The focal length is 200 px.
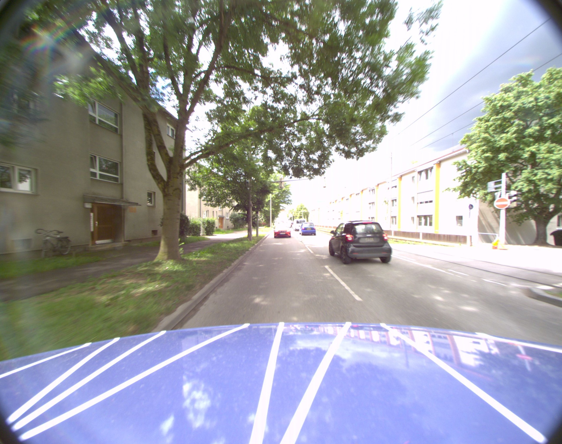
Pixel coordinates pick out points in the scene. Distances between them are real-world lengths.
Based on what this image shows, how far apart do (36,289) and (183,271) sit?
3.22m

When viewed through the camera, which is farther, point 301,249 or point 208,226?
point 208,226

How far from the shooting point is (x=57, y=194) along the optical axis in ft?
26.8

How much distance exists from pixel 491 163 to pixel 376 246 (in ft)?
45.1

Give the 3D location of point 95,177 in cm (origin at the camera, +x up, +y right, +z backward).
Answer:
(273, -1082, -1144)

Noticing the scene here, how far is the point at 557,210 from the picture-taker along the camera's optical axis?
13834mm

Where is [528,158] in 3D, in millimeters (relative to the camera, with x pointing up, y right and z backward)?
(4058, 15216, -12171)

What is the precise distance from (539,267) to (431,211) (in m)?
16.9

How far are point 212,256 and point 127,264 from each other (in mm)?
3056

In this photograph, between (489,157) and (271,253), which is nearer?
(271,253)

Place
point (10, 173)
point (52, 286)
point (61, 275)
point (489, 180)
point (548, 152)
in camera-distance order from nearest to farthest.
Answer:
point (52, 286) → point (61, 275) → point (10, 173) → point (548, 152) → point (489, 180)

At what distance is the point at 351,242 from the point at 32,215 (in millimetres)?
11737

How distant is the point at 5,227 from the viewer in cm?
677

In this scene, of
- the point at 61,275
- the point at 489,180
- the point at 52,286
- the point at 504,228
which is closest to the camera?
the point at 52,286

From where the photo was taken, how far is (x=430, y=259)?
8.06m

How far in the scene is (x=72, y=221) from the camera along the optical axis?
8.72 metres

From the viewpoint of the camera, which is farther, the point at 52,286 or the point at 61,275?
the point at 61,275

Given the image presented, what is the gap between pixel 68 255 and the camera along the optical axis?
863 cm

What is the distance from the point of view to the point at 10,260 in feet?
22.8

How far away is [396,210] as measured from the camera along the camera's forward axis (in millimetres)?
28380

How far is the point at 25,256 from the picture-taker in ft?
23.9

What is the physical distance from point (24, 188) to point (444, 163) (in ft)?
101

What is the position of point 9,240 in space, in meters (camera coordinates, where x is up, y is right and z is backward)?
(-0.55, -9.47, -6.86)
